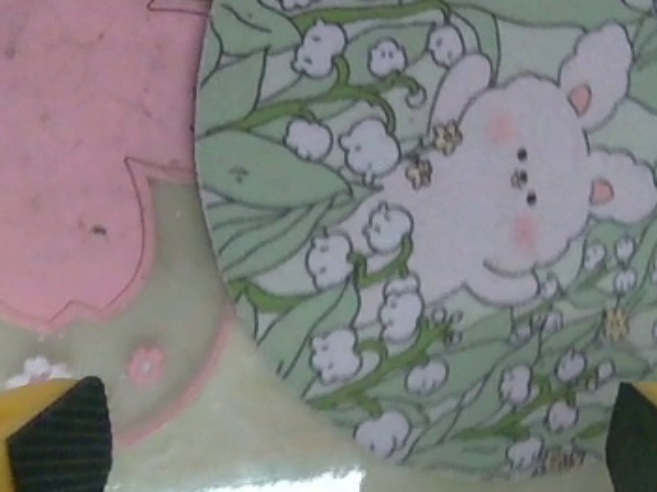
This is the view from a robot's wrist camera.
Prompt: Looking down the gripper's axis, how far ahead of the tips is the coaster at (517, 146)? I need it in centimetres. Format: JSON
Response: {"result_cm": 8.4}

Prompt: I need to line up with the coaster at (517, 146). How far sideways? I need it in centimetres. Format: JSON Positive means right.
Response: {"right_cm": 3.7}

